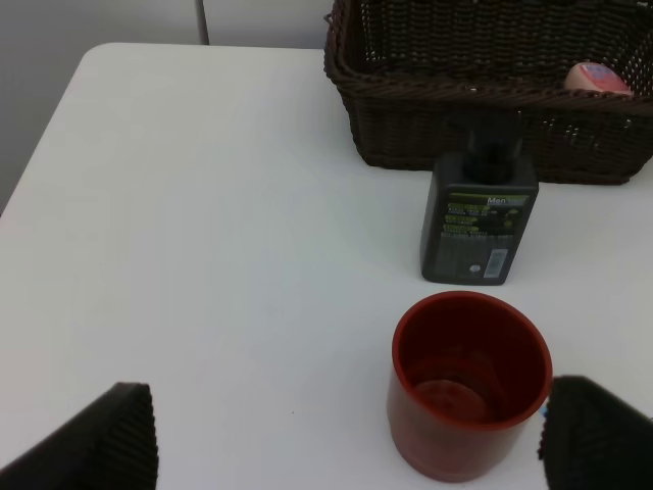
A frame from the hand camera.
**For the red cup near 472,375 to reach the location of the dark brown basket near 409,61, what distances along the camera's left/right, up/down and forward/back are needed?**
10 mm to the left; 270 mm up; 231 mm forward.

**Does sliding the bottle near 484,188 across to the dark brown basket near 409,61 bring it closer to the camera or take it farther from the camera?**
Farther.

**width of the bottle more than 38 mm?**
Yes.

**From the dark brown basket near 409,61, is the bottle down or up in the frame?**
Down.

